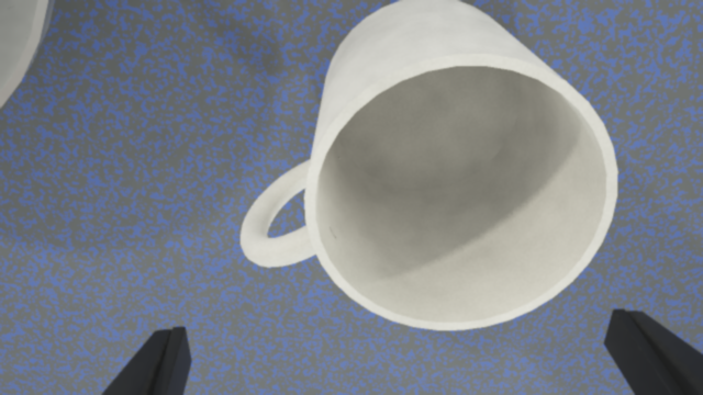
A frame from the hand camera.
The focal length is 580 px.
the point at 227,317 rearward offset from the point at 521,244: 108 mm.
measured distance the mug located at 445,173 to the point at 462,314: 94 mm.
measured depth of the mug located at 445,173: 268 mm.
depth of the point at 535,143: 228 mm.
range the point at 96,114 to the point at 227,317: 125 mm.
